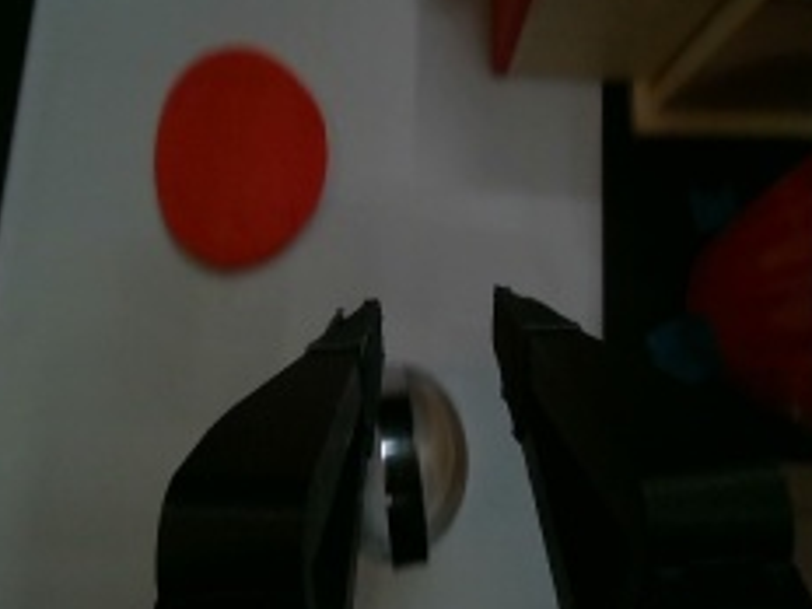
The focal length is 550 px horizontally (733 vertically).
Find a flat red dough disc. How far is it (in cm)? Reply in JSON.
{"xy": [243, 152], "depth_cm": 25.8}
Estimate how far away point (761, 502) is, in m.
0.071
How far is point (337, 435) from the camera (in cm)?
9.2
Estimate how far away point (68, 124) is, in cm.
26.1
